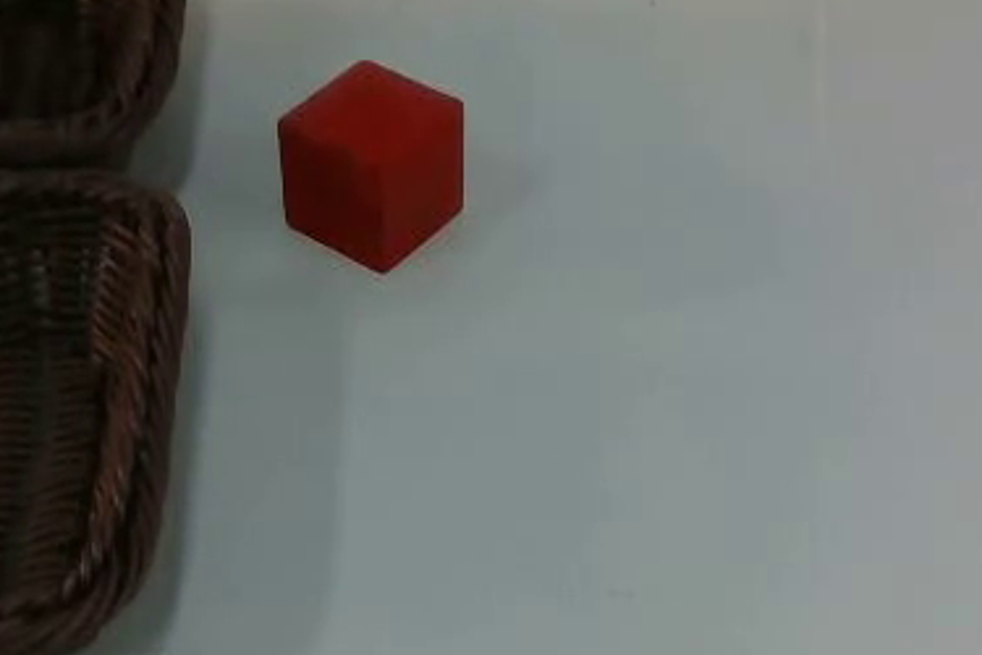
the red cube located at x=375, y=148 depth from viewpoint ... 563mm
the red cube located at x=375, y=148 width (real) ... 76mm
